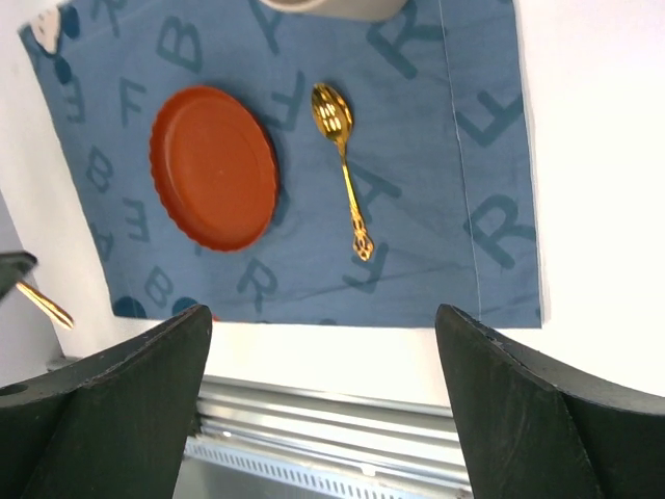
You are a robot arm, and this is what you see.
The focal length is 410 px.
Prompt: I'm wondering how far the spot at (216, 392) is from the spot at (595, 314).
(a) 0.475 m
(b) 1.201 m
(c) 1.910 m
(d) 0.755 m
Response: a

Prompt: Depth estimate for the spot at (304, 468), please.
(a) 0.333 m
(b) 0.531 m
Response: b

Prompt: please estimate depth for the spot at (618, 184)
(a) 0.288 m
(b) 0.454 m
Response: a

